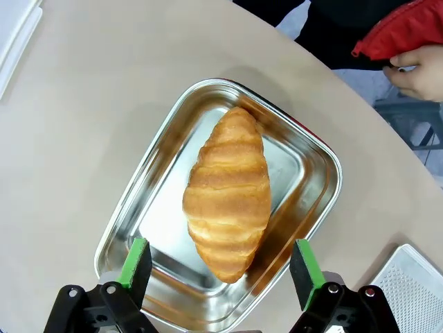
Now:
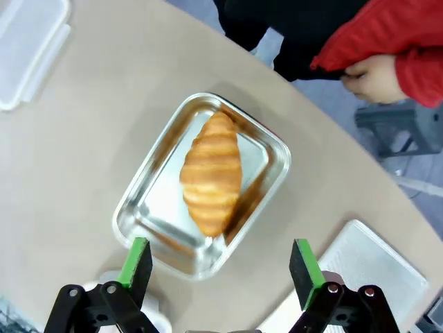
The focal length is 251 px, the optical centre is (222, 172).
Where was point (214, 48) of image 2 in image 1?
[225, 20]
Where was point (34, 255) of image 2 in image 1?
[19, 284]
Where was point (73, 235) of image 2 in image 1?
[56, 267]
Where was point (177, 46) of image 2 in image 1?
[174, 18]
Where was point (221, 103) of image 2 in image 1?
[239, 94]
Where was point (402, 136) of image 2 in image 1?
[421, 128]
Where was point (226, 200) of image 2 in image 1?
[249, 237]
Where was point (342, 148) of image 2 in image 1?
[393, 153]
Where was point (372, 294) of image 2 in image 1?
on the gripper
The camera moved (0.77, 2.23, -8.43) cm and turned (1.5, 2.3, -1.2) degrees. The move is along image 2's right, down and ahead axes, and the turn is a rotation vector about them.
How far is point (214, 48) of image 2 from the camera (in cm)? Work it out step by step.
In image 1: (225, 20)
Lens distortion: too large to triangulate
Estimated depth ≈ 27.4 cm
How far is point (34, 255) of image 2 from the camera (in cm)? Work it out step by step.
In image 1: (19, 284)
Lens distortion: too large to triangulate
Estimated depth ≈ 30.8 cm
